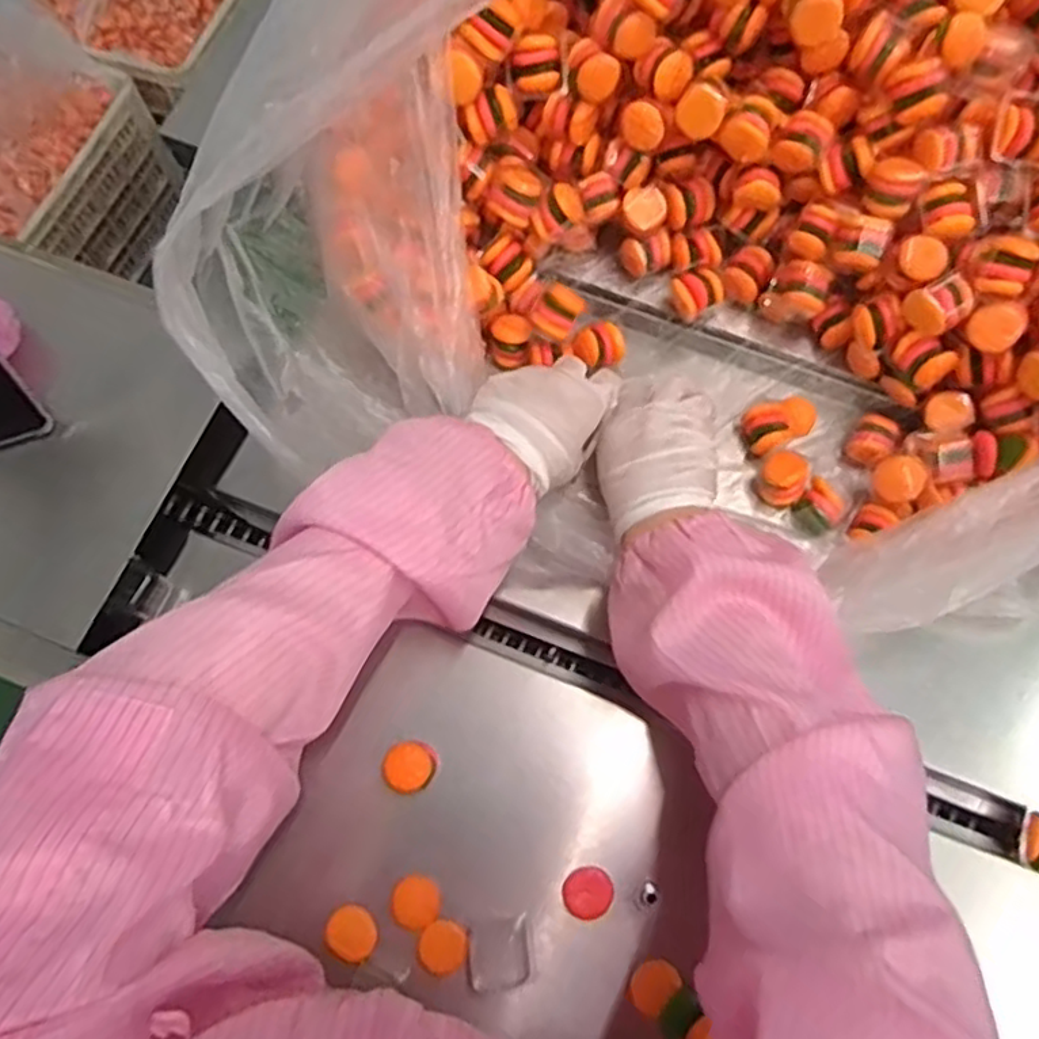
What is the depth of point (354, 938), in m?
0.460
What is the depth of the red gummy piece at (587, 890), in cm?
46.8
